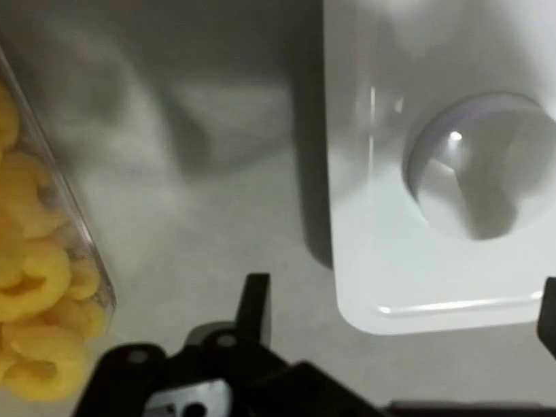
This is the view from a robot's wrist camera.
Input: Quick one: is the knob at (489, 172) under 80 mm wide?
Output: yep
